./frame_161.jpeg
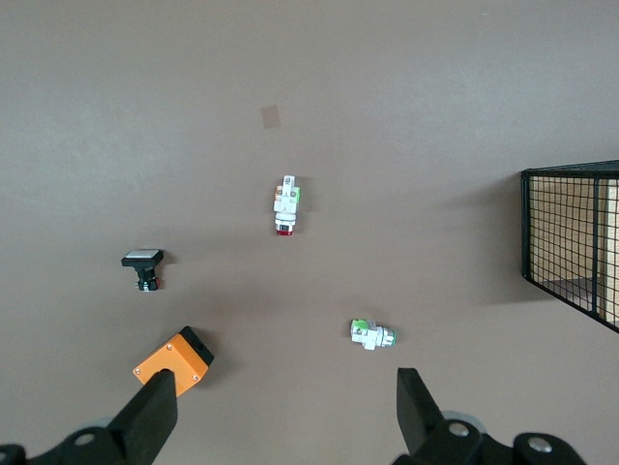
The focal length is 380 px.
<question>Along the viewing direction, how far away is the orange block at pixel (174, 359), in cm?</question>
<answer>approx. 53.1 centimeters</answer>
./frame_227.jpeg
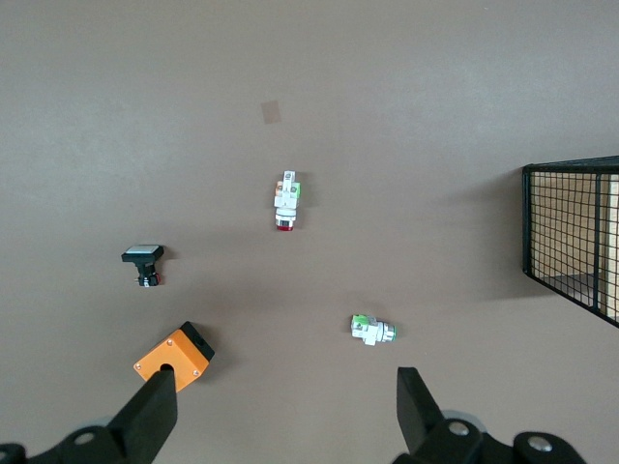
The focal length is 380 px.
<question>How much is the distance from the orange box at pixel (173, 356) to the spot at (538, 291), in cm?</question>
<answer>approx. 54.1 centimeters</answer>
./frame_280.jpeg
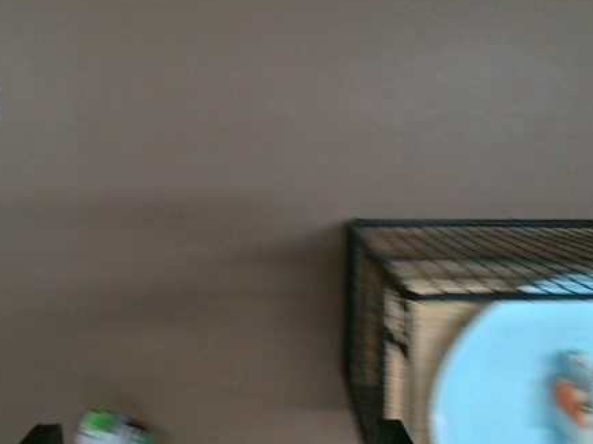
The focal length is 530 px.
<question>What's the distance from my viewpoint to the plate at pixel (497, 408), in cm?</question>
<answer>approx. 35.9 centimeters</answer>
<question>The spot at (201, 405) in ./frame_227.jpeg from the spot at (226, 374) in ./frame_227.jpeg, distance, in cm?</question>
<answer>approx. 7.5 centimeters</answer>
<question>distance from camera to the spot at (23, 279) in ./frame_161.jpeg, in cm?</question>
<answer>approx. 60.0 centimeters</answer>
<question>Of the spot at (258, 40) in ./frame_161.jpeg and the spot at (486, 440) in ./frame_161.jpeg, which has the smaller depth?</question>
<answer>the spot at (486, 440) in ./frame_161.jpeg</answer>
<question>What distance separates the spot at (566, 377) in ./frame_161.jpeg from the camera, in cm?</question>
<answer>approx. 57.2 centimeters</answer>
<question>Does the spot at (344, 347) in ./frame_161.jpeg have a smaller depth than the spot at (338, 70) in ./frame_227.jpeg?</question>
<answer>no</answer>
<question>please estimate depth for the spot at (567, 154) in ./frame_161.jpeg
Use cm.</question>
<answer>approx. 51.3 centimeters</answer>
